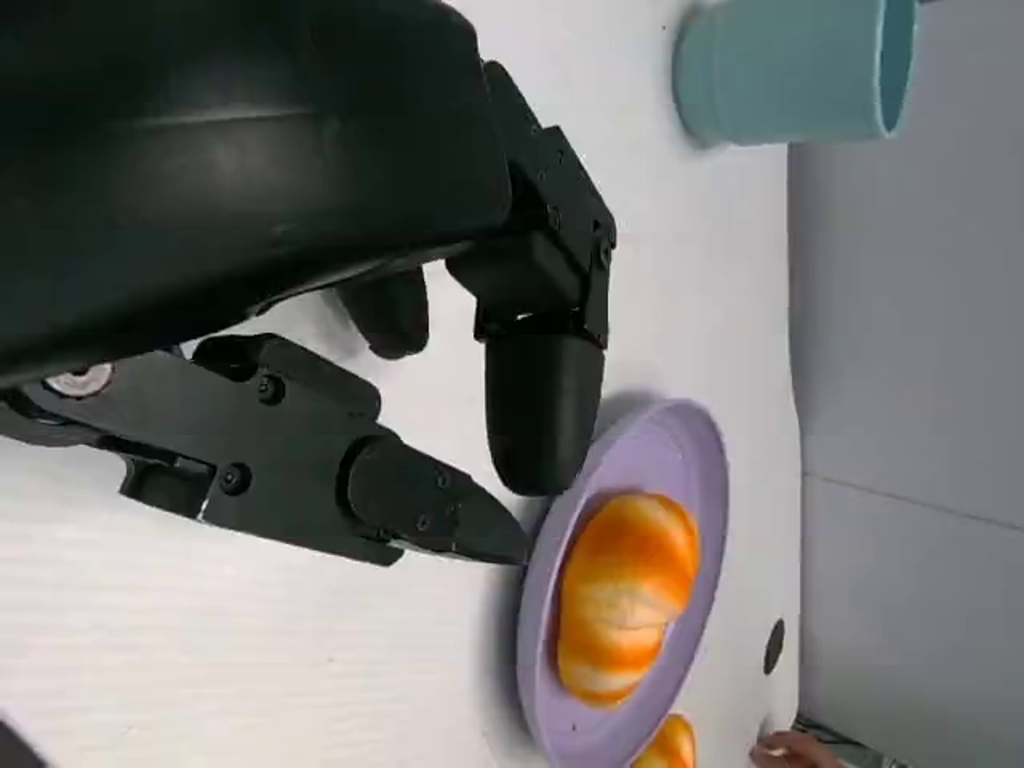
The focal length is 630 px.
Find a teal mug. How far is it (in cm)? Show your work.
Location: (765, 71)
Opposite edges: (674, 72), (909, 72)
Apparent span = 909 − 674 = 235 px
True span ≈ 10.9 cm
Distance from the camera = focal length × true span / apparent span = 630 × 10.9 / 235 = 29.2 cm
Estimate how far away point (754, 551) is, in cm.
51.5
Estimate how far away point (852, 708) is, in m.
0.66
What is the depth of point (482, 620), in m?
0.26
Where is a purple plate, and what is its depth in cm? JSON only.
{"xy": [663, 448], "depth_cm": 34.9}
